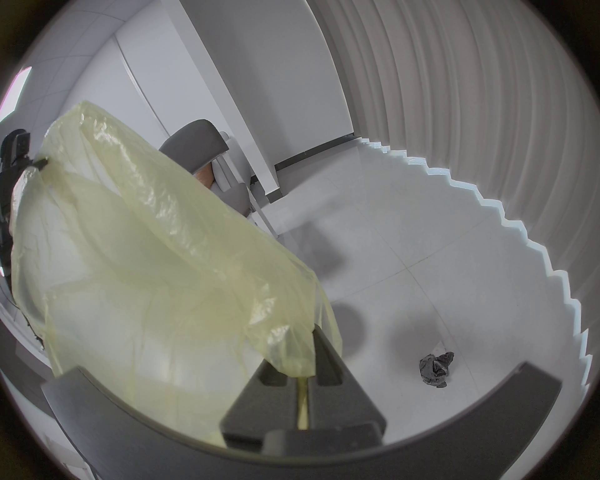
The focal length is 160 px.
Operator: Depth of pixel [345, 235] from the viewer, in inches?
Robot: 33.8 in
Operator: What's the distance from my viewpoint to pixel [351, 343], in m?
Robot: 0.509 m
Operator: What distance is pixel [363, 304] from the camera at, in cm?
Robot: 58.8 cm
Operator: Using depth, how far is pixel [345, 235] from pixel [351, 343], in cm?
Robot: 53.4 cm
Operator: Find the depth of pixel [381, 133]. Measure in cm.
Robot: 125.9 cm
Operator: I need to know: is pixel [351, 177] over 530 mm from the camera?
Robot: yes
